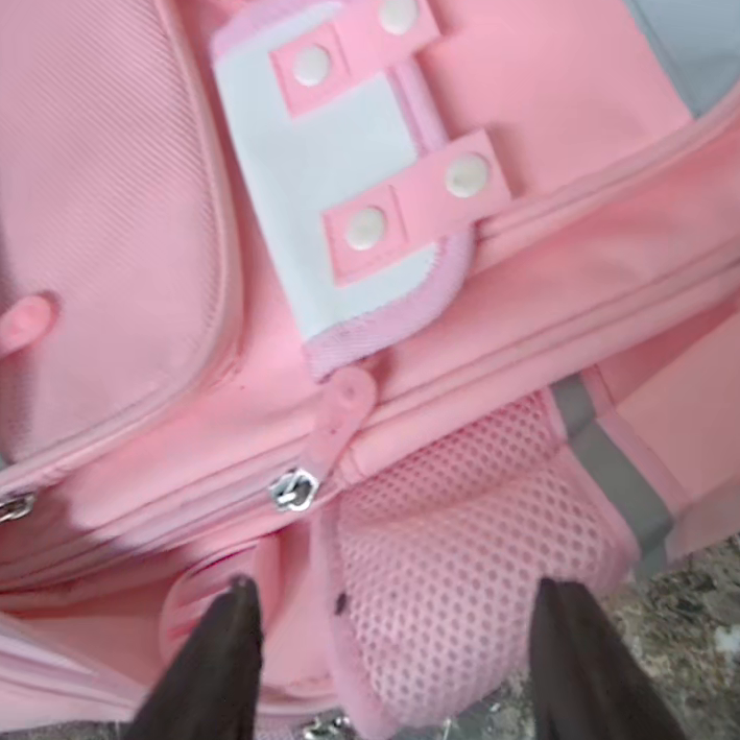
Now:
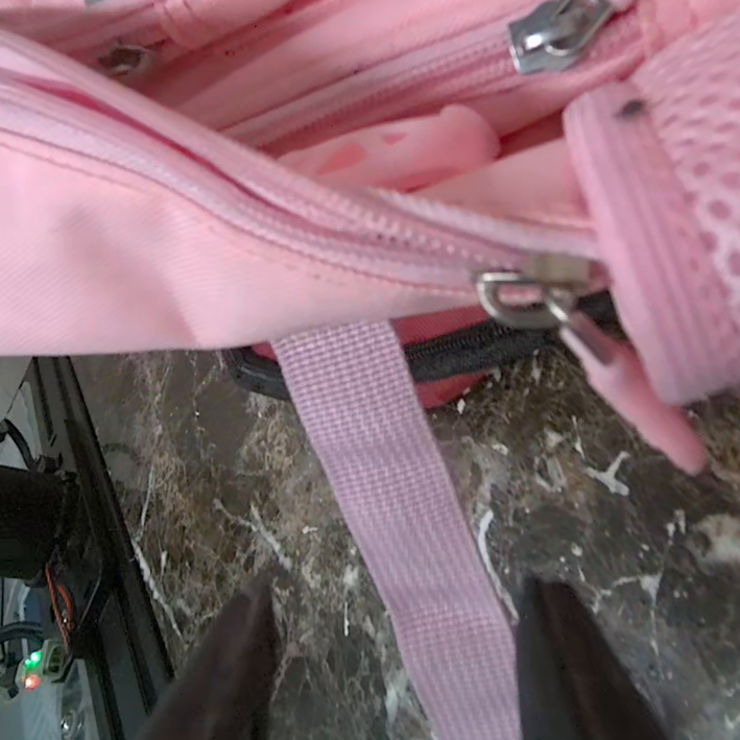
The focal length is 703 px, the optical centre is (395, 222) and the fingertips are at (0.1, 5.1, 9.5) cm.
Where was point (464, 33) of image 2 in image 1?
[243, 483]
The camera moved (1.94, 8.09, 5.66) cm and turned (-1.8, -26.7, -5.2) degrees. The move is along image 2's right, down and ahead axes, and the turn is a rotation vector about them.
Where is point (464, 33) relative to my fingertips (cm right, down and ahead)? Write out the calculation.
In image 1: (243, 483)
Lens distortion: small, but non-square pixels can throw off triangulation
Depth: about 12.6 cm
Right of the camera: about 1.2 cm
Down from the camera: about -3.2 cm
From the fingertips = (right, down, depth) - fingertips = (1.2, -3.2, 12.6) - (0.1, 5.1, 9.5) = (1.1, -8.3, 3.1) cm
Between the fingers? no
